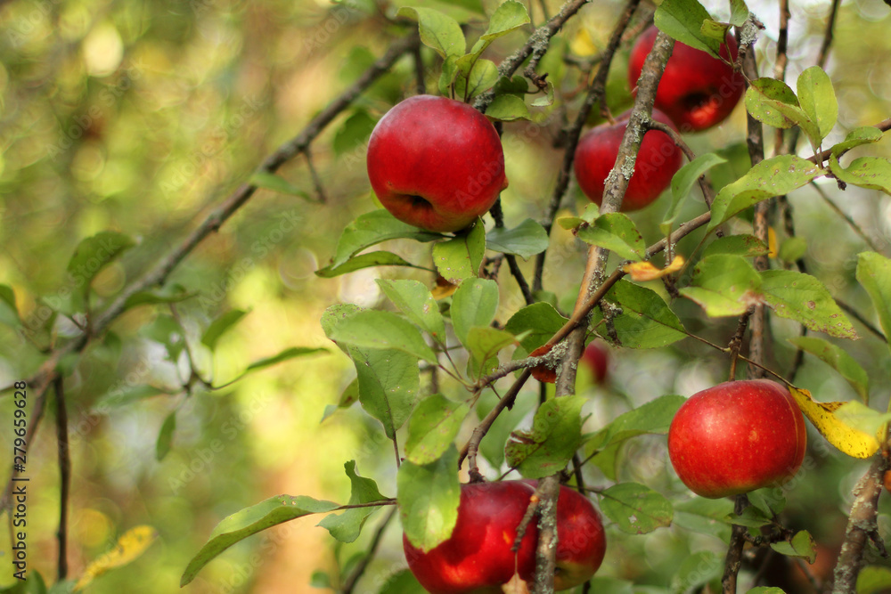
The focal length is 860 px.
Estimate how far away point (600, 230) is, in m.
0.391
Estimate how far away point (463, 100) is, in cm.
49.5
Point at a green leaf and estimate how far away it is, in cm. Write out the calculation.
Location: (252, 525)
Opposite edges: (179, 582), (331, 502)
Apparent span = √((331 - 179)² + (582 - 502)²) = 172 px
Real span ≈ 8.1 cm
Distance from the camera = focal length · real span / apparent span = 860 · 8.1 / 172 = 40.5 cm
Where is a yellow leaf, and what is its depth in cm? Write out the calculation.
Location: (835, 426)
Opposite edges: (788, 388), (871, 454)
Apparent span = √((871 - 788)² + (454 - 388)²) = 106 px
Real span ≈ 5.1 cm
Distance from the camera = focal length · real span / apparent span = 860 · 5.1 / 106 = 41.4 cm
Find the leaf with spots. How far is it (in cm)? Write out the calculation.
Location: (762, 185)
Opposite edges: (712, 210), (813, 163)
Apparent span = √((813 - 712)² + (210 - 163)²) = 111 px
Real span ≈ 5.0 cm
Distance from the camera = focal length · real span / apparent span = 860 · 5.0 / 111 = 38.7 cm
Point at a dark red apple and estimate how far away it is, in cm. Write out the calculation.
Location: (437, 163)
Opposite edges: (378, 122), (494, 202)
Apparent span = √((494 - 378)² + (202 - 122)²) = 141 px
Real span ≈ 7.8 cm
Distance from the camera = focal length · real span / apparent span = 860 · 7.8 / 141 = 47.6 cm
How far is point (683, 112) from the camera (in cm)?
66.7
